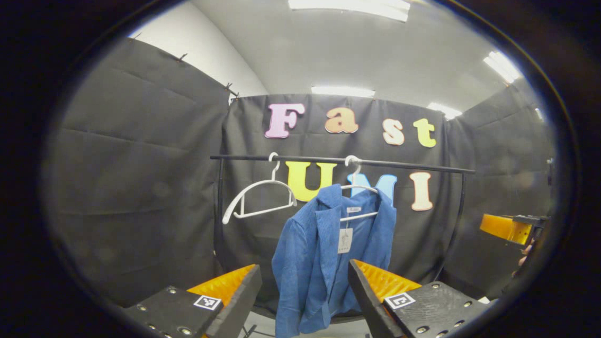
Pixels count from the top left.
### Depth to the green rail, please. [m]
I can't answer that: there isn't a green rail in the photo.

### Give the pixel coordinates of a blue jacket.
column 325, row 261

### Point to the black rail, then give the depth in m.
column 414, row 166, 0.43 metres

